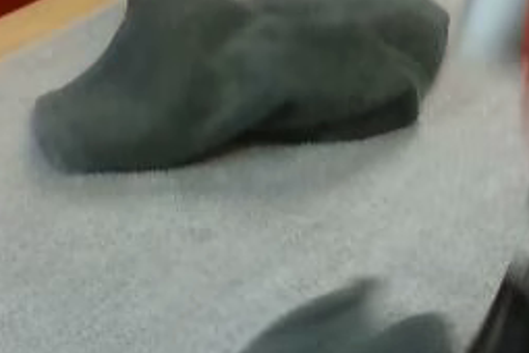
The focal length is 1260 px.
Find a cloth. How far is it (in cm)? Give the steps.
Position in the image: (310, 59)
Endpoints: (106, 49), (416, 118)
Size in pixels = √((416 - 106)² + (118 - 49)²) = 318 px
Real size ≈ 17.1 cm
Distance from the camera = focal length × real size / size in pixels = 1260 × 17.1 / 318 = 67.8 cm
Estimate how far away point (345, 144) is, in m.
0.68
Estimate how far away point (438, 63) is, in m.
0.71
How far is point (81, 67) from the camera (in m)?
0.71
